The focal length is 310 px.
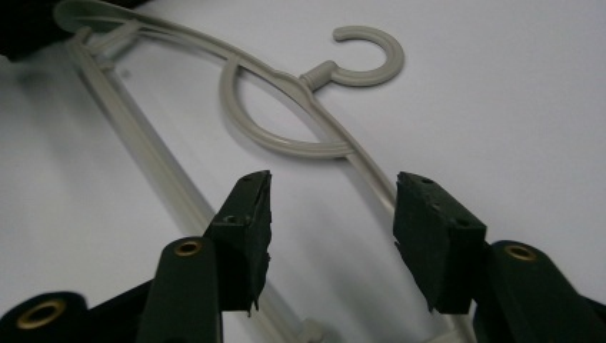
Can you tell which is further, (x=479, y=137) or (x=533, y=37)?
(x=533, y=37)

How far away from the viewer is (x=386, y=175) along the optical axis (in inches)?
6.98

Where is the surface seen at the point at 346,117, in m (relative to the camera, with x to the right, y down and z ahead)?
(0.029, -0.035, 0.203)

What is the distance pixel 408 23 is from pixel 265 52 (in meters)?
0.117

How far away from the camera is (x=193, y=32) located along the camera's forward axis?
0.844 ft

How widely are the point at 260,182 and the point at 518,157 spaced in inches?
6.22

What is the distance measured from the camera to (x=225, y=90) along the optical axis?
224 millimetres

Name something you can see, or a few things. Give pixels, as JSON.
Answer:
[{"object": "hanger", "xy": [286, 143]}]

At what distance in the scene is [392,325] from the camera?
13.8 centimetres

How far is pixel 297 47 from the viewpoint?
24.5 cm

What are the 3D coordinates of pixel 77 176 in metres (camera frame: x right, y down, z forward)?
(-0.145, 0.003, 0.199)

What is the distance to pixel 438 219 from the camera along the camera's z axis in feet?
0.248

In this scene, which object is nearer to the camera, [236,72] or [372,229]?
[372,229]

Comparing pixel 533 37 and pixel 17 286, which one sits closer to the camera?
pixel 17 286

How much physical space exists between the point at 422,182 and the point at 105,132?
21.7 centimetres

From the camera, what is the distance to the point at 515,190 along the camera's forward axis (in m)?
0.165

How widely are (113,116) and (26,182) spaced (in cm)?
6.7

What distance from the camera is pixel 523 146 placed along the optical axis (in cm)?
17.9
